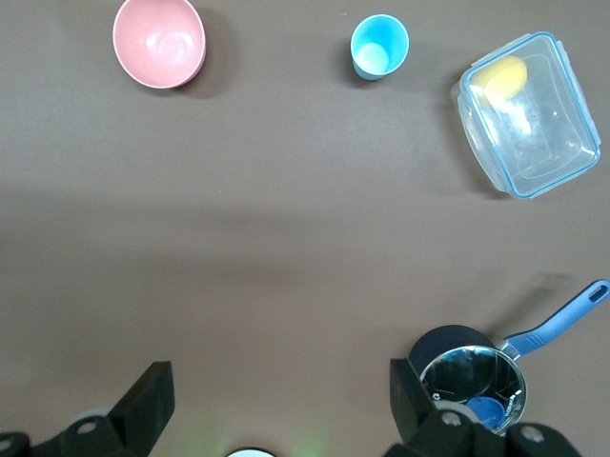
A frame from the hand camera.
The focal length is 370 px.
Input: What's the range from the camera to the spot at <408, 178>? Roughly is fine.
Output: Looks like 60 centimetres.
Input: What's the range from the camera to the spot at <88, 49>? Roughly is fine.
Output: Looks like 58 centimetres.
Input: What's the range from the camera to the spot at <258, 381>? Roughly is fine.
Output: Looks like 67 centimetres.
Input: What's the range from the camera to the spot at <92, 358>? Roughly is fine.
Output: Looks like 68 centimetres.
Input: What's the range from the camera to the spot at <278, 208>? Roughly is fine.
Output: Looks like 61 centimetres.
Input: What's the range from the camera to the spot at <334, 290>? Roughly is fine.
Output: Looks like 64 centimetres.
